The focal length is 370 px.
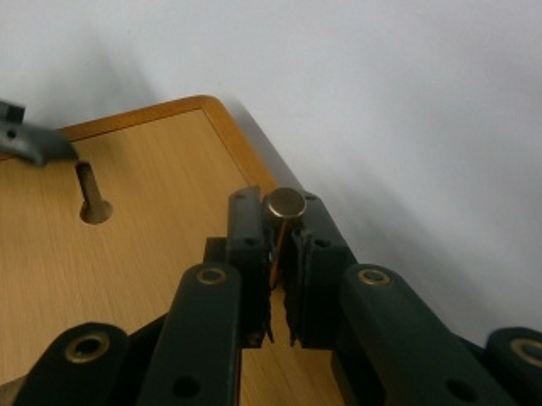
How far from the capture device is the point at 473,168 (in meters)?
0.120

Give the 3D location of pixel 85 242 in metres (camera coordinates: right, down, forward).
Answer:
(-0.054, 0.012, 0.101)

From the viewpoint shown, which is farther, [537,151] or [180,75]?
[180,75]

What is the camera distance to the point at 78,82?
8.61 inches

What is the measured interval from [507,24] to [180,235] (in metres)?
0.128

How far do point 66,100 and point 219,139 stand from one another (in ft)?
0.471

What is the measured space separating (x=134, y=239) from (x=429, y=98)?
10.9 centimetres

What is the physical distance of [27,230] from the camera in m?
0.101

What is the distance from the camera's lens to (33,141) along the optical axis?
0.323ft

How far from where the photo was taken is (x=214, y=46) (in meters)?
0.183

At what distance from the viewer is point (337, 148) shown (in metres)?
0.140

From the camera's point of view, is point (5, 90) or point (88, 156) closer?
point (88, 156)

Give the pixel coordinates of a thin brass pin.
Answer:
(285, 205)

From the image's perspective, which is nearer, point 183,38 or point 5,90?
point 183,38

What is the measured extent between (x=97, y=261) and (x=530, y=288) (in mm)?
118

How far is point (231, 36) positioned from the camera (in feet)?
0.593

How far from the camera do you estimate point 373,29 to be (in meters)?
0.150

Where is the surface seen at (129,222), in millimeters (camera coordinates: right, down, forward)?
(-43, 6, 107)
